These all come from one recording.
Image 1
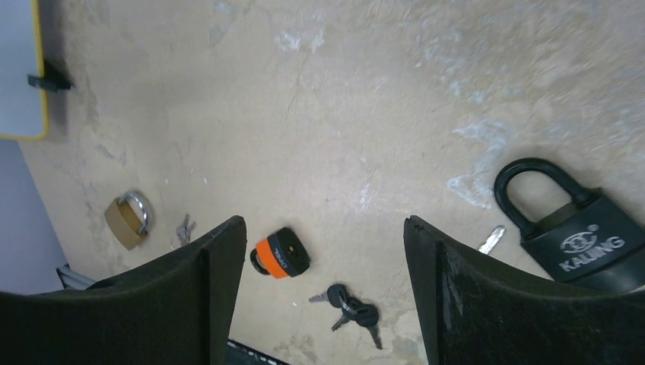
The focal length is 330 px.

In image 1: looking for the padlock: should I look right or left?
Right
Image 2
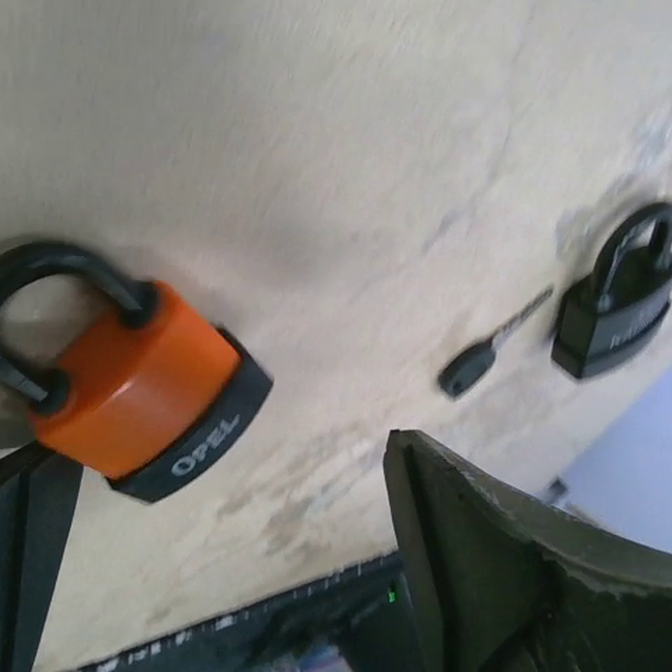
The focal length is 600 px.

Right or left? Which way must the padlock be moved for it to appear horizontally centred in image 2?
Right
